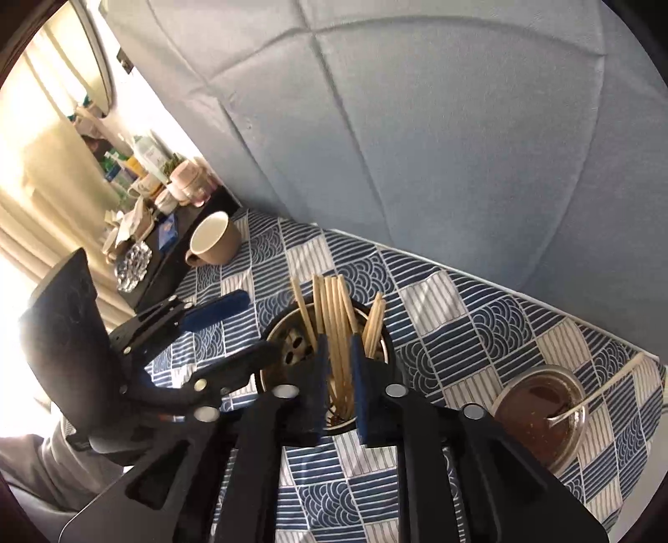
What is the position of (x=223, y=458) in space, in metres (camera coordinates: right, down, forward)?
(-0.032, 0.053, 0.056)

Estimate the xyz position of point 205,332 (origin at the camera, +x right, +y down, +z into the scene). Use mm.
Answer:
(-234, 101, 421)

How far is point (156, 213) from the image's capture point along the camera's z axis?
1.818ft

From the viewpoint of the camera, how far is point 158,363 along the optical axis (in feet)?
1.385

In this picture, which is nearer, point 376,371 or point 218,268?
point 376,371

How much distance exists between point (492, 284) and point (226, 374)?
0.329 meters

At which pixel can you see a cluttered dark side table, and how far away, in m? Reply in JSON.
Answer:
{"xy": [146, 216], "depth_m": 0.555}

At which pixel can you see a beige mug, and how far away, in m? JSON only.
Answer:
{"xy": [215, 239], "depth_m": 0.464}

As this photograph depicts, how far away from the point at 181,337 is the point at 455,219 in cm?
50.3

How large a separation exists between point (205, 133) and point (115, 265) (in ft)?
1.572

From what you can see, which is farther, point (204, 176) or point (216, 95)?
point (204, 176)

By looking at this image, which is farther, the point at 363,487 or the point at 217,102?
the point at 217,102

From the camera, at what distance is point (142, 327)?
152 mm

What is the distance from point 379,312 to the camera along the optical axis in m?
0.165

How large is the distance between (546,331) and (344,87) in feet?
1.192

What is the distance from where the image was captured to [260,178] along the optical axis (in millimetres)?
398

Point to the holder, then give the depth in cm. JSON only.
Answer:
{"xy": [284, 330], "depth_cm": 20.3}

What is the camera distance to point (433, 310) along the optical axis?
32.0 centimetres

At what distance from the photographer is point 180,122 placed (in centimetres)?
34.7

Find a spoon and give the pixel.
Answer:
[588, 399]

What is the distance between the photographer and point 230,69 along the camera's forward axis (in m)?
0.194
